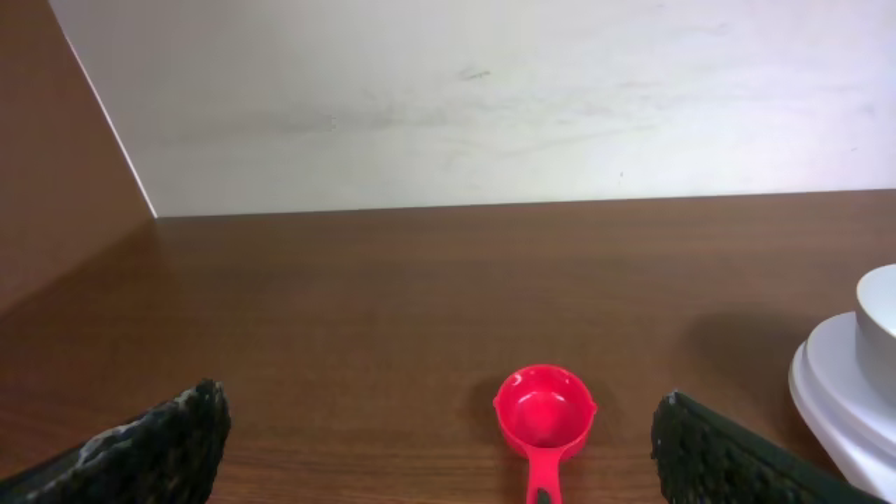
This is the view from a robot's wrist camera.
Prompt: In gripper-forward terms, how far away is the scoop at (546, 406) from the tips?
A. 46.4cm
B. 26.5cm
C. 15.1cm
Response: C. 15.1cm

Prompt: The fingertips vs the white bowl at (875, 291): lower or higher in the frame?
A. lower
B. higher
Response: A. lower

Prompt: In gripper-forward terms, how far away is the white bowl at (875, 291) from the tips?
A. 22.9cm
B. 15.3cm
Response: B. 15.3cm

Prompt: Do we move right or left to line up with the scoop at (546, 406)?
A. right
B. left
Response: A. right

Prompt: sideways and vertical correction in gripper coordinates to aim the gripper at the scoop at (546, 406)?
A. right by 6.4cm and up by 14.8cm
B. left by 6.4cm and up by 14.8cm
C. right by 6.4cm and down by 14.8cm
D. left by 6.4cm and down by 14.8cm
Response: C. right by 6.4cm and down by 14.8cm

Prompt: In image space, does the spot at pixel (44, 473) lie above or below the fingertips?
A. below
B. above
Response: A. below

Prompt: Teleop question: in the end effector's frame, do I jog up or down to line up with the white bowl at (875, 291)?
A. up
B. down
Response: B. down

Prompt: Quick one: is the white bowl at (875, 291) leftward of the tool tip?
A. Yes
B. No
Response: B. No

